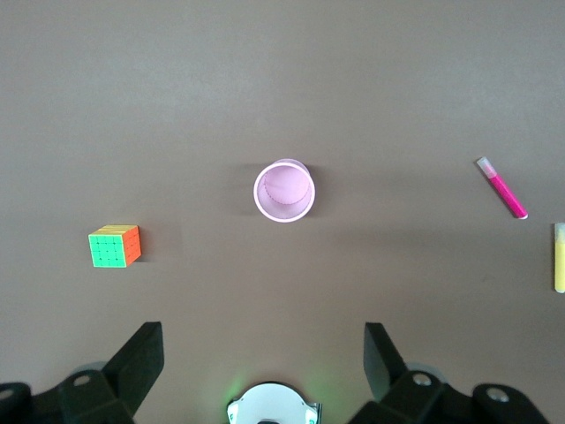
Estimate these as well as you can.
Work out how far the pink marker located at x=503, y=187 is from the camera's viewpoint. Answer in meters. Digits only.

0.571

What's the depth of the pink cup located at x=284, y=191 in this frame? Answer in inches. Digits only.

23.4

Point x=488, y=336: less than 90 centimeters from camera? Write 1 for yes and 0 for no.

1

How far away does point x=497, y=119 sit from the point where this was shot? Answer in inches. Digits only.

21.7

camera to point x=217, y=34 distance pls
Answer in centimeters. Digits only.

54.5

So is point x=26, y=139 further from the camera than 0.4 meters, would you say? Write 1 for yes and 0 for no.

1

